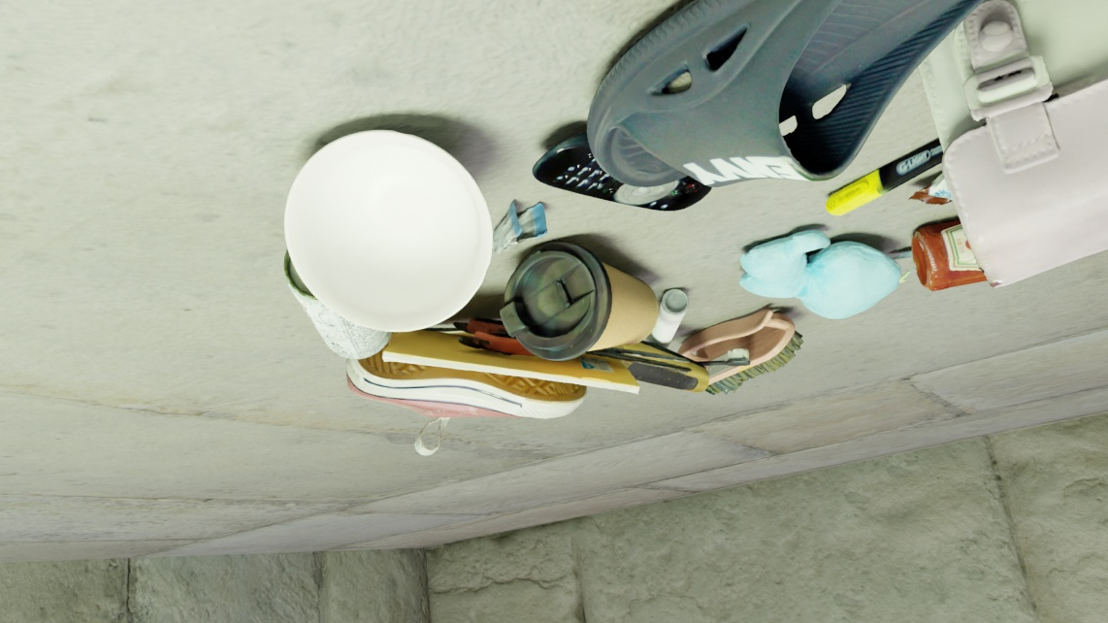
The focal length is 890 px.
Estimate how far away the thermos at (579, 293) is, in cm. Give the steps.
Opposite edges: (501, 307), (659, 306)
Real span across the line of sight ≈ 13.0 cm
Span in the image = √((659 − 501)² + (307 − 306)²) = 158 px
Depth = focal length × real span / span in the image = 890 × 13.0 / 158 = 73.2 cm
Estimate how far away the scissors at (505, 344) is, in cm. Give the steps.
Opposite edges: (451, 328), (691, 370)
Real span across the line of sight ≈ 21.9 cm
Span in the image = √((691 − 451)² + (370 − 328)²) = 244 px
Depth = focal length × real span / span in the image = 890 × 21.9 / 244 = 79.9 cm
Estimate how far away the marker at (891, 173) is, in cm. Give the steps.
Opposite edges: (826, 209), (942, 150)
Real span across the line of sight ≈ 9.4 cm
Span in the image = √((942 − 826)² + (209 − 150)²) = 130 px
Depth = focal length × real span / span in the image = 890 × 9.4 / 130 = 64.4 cm
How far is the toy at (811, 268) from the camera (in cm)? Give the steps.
Opposite edges: (746, 250), (887, 297)
Real span across the line of sight ≈ 13.3 cm
Span in the image = √((887 − 746)² + (297 − 250)²) = 149 px
Depth = focal length × real span / span in the image = 890 × 13.3 / 149 = 79.4 cm
